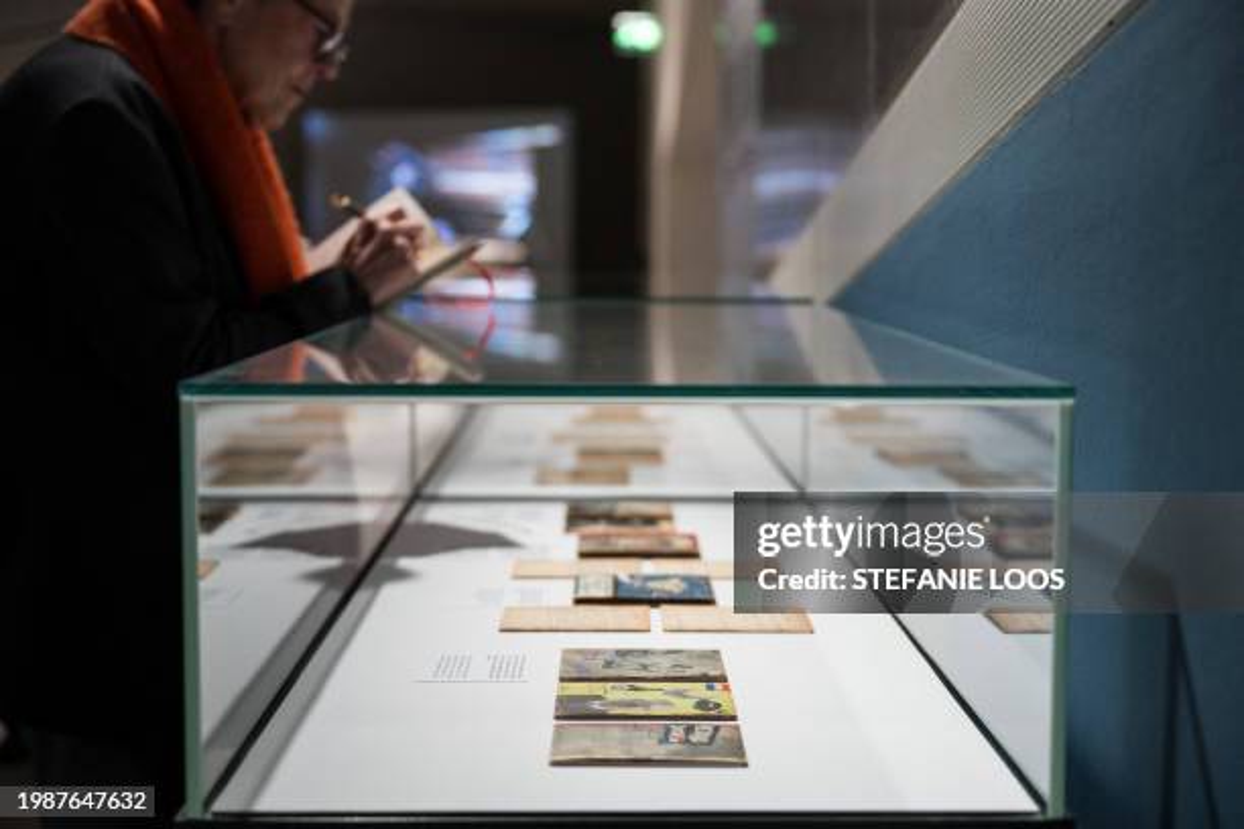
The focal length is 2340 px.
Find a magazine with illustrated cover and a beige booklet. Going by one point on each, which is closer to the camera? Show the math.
Magazine with illustrated cover: at (647, 744), depth ≈ 170.9 cm
Beige booklet: at (427, 250), depth ≈ 248.1 cm
Compare the depths: 170.9 < 248.1
Closer: magazine with illustrated cover
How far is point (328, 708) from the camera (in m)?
1.826
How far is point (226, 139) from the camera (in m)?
2.075
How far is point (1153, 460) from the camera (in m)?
1.730
